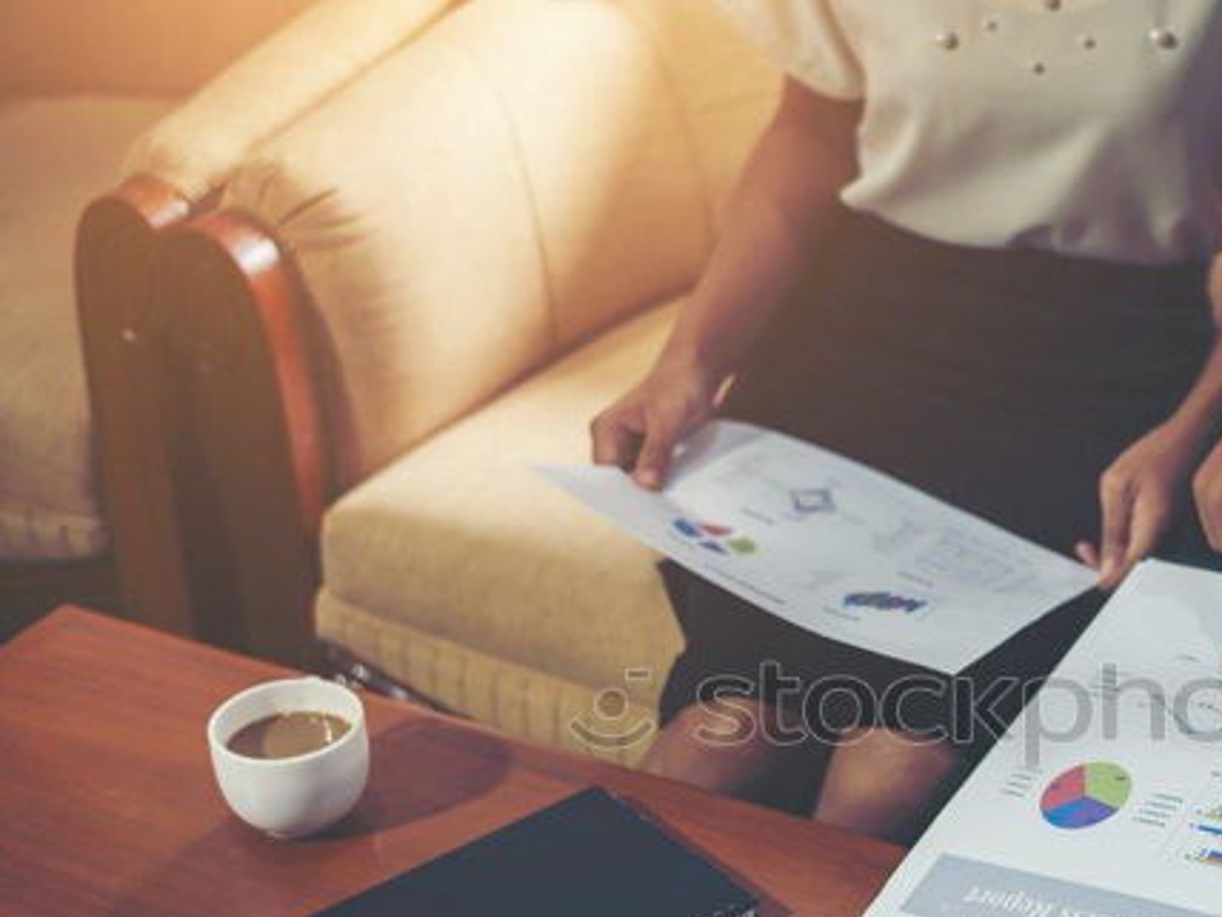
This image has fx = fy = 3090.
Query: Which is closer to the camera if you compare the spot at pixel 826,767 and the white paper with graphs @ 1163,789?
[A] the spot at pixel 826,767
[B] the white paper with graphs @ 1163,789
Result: [B]
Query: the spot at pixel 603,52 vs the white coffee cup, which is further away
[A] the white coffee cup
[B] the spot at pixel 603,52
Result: [B]
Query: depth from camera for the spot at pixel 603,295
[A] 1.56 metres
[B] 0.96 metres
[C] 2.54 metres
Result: [C]
